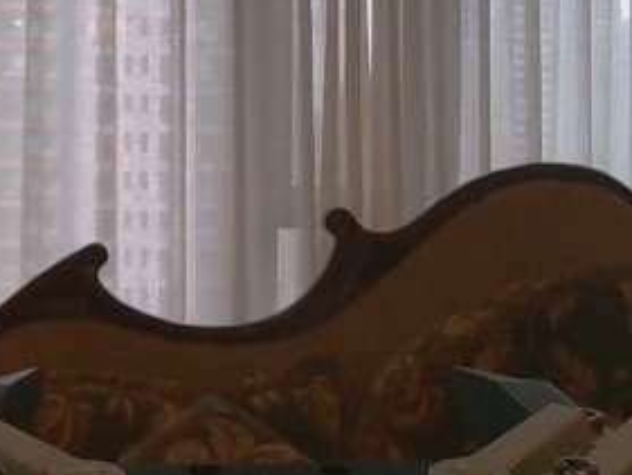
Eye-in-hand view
Input: how far away is pixel (513, 111) from the camera in this shot
Output: 2.82 meters
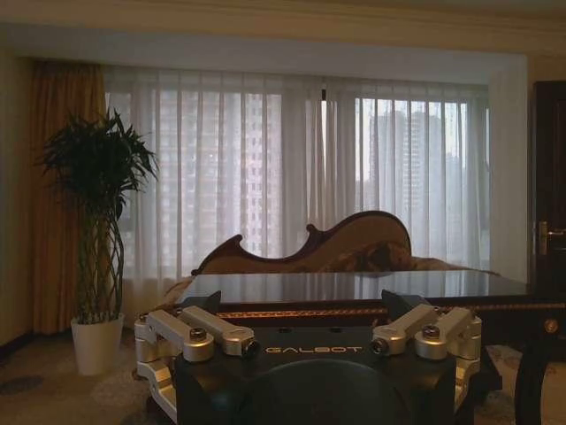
Input: how far away is pixel (234, 215) from the camera in this shot
Output: 3.25 meters
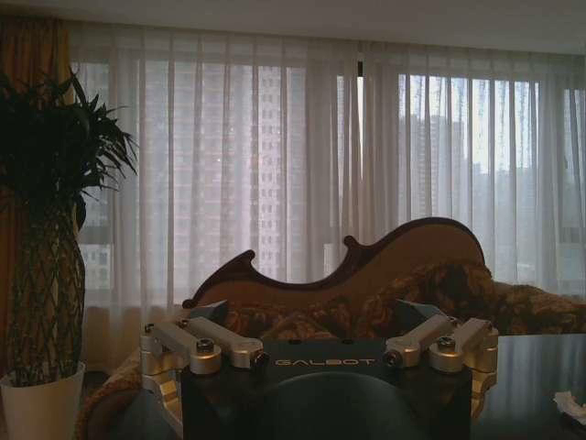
Input: how far away is pixel (48, 399) from the camera in this shot
Output: 1.59 meters
